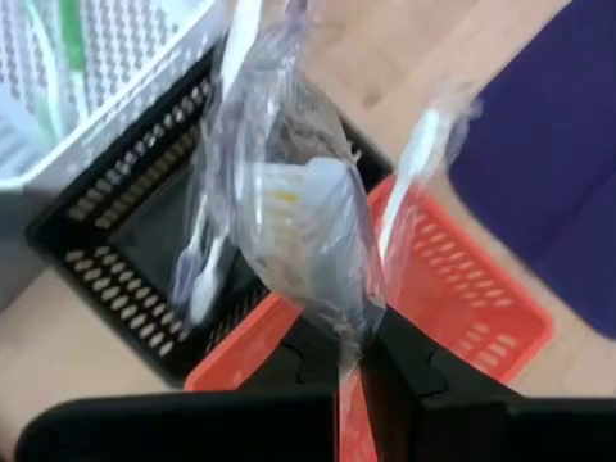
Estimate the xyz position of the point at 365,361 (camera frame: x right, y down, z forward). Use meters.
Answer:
(0.012, 0.027, 0.087)

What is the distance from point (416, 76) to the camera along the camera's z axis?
268 millimetres

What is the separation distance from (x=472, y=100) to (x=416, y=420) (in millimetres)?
252

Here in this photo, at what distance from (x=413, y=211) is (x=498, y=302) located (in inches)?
2.72

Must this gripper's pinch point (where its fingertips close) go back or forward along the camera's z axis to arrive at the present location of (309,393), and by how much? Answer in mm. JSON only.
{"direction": "back", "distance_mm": 73}

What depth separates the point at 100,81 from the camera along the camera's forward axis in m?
0.26

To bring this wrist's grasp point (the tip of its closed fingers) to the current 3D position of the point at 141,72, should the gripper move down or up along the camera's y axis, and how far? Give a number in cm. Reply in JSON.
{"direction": "up", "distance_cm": 8.8}

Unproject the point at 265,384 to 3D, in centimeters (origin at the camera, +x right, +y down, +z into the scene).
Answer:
(-0.6, 2.3, 6.1)

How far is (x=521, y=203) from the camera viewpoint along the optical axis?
0.26 metres

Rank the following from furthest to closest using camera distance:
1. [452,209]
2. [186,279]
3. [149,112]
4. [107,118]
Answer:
[452,209], [186,279], [149,112], [107,118]

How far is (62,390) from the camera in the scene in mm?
249

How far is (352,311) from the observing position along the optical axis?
3.58 inches

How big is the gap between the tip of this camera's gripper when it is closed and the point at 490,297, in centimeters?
14.4

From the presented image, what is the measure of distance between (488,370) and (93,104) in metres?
0.27

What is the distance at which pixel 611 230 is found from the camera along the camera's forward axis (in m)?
0.26

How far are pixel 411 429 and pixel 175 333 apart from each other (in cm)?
19.4

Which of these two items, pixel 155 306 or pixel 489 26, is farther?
pixel 489 26

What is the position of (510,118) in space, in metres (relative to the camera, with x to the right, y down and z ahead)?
(0.130, -0.072, 0.266)

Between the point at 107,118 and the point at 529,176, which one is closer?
the point at 107,118

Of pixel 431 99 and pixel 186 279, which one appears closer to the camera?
pixel 186 279

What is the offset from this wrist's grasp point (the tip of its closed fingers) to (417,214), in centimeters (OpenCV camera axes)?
(4.6, -2.8, 10.3)

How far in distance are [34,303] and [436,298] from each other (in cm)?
24.7

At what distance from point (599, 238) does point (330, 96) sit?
0.19 metres

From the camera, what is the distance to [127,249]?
0.832 feet

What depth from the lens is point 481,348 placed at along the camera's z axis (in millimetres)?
228

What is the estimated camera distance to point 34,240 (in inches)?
7.86

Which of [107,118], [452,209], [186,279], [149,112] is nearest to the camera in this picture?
[107,118]
